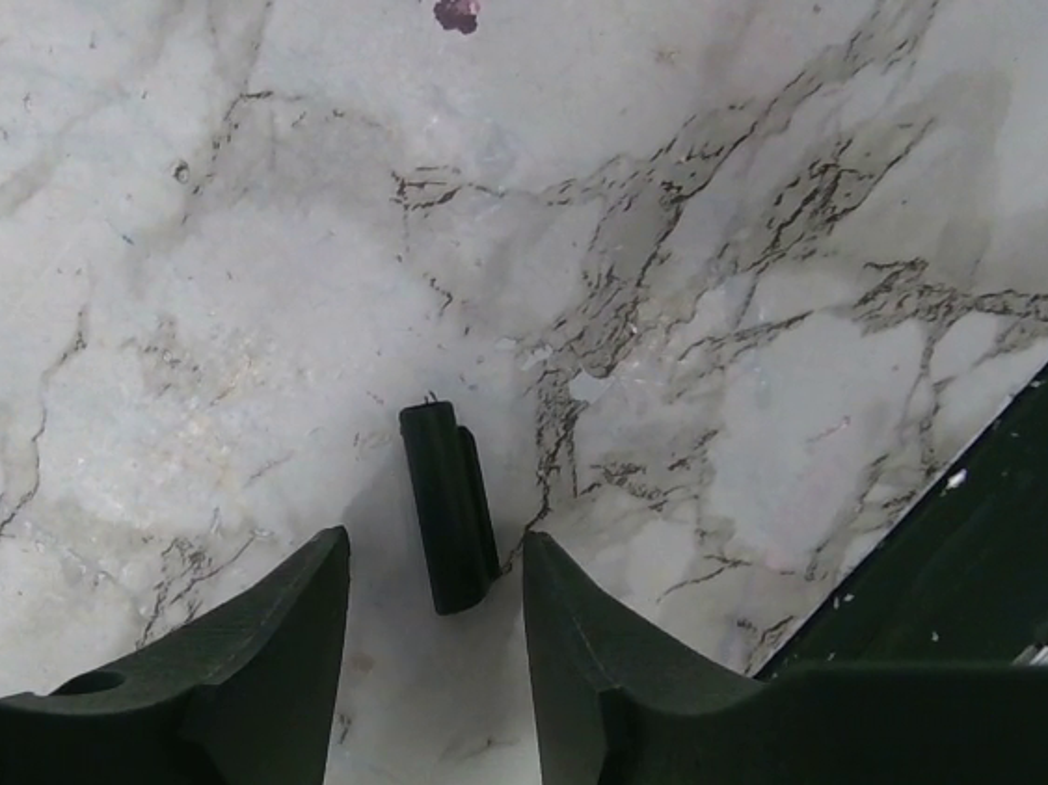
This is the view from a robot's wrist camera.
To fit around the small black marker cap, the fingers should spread 1.5cm.
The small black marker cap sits 14.7cm from the camera.
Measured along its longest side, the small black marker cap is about 4.4cm.
